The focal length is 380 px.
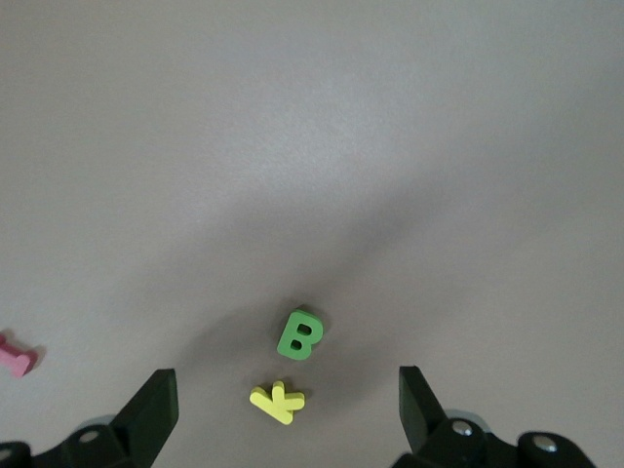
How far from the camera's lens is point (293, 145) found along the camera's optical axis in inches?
8.73

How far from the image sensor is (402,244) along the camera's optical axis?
23.5 cm

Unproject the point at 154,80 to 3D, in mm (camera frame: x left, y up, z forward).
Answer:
(90, 88, 212)

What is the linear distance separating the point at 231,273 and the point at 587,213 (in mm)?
223

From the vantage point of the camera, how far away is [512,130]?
0.22 m

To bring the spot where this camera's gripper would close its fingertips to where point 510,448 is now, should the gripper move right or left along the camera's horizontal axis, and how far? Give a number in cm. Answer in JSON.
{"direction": "right", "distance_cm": 6.4}

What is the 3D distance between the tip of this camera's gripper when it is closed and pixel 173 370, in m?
0.05

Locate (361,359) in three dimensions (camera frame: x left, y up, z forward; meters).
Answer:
(-0.030, -0.080, 0.244)

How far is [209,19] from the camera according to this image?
0.20 metres

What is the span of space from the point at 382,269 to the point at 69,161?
19.9 centimetres

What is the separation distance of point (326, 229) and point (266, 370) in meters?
0.10

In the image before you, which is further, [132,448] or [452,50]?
[452,50]

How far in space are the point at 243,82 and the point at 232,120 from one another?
22mm

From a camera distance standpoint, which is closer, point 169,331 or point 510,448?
point 510,448

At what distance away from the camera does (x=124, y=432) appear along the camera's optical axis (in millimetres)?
111

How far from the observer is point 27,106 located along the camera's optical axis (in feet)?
0.70

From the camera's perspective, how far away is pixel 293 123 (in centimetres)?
21.7

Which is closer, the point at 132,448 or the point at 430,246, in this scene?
the point at 132,448

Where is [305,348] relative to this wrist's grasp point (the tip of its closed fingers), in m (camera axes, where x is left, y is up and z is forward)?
(-0.006, -0.007, 0.060)

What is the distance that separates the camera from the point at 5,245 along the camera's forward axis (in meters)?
0.23

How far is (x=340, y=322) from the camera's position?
23.8cm

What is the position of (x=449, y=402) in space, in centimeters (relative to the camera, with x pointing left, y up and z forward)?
(-9.1, -11.3, 25.3)

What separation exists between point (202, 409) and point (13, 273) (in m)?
0.15

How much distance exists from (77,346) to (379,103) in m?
0.24

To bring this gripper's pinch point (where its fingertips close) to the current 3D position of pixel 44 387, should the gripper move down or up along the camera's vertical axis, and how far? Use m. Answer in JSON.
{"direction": "down", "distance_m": 0.037}
